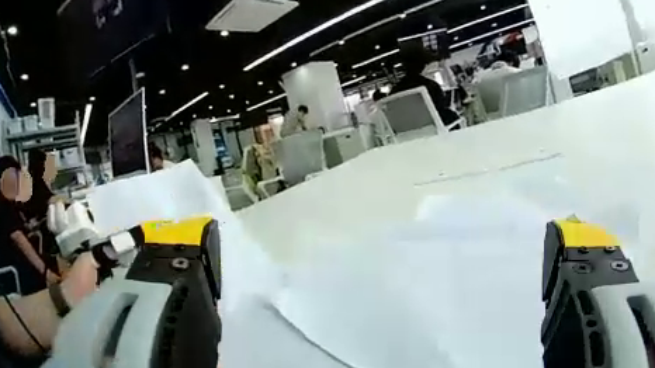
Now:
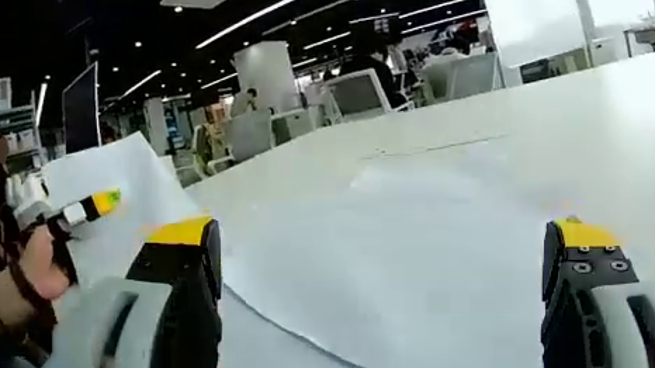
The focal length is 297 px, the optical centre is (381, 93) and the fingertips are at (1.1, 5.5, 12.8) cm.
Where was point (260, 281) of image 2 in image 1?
[319, 314]
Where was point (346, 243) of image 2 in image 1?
[408, 275]
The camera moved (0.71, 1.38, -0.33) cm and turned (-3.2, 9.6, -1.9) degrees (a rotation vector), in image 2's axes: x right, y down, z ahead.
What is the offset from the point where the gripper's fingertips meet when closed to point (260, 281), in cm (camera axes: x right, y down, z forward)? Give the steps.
In image 1: (319, 314)
Lens distortion: too large to triangulate
Depth by eye ≈ 20.6 cm
Right of the camera ≈ -10.6 cm
Down from the camera ≈ 16.6 cm
Offset = (right, down, depth) − fingertips = (-10.6, 16.6, 20.6) − (1.1, 5.5, 12.8) = (-11.7, 11.1, 7.8) cm
Between the fingers? no
